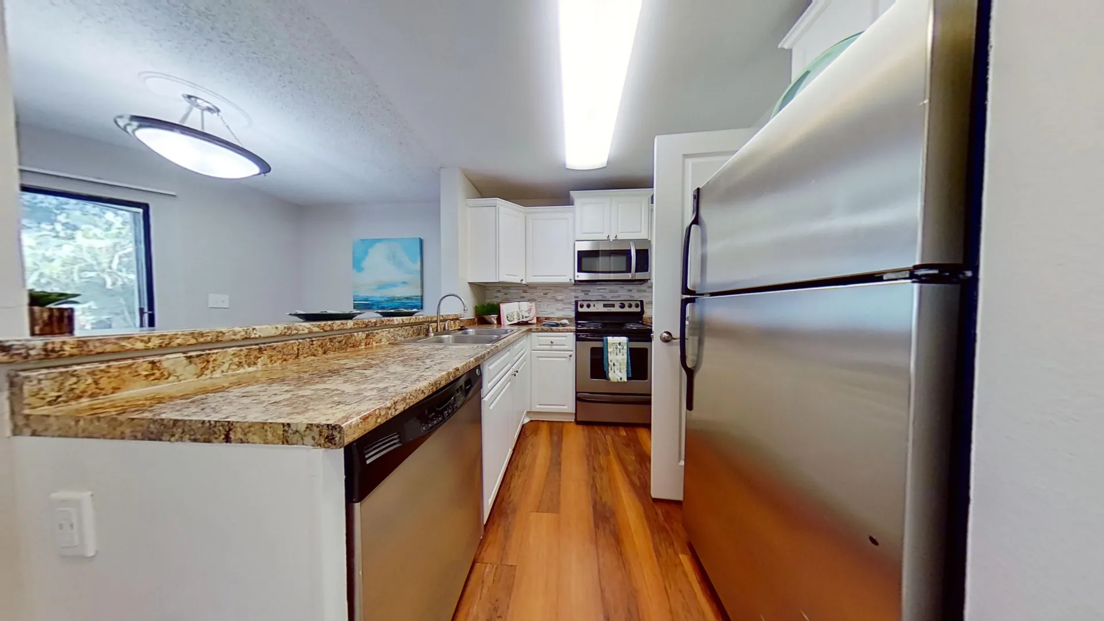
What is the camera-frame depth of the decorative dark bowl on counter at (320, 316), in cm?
152.0
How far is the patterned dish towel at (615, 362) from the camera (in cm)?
264.1
